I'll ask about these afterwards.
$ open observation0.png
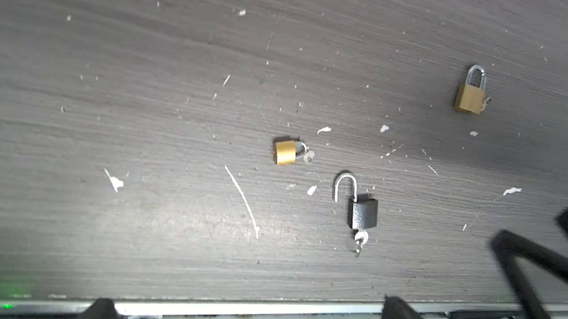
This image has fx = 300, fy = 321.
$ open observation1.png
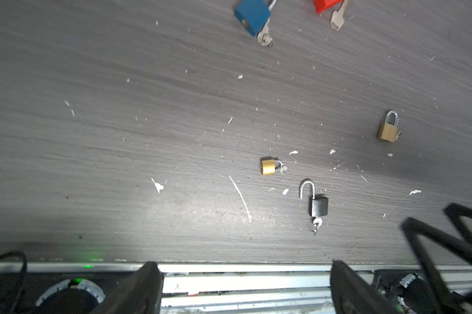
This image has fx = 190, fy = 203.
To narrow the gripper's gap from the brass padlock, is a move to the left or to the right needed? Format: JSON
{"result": "right"}

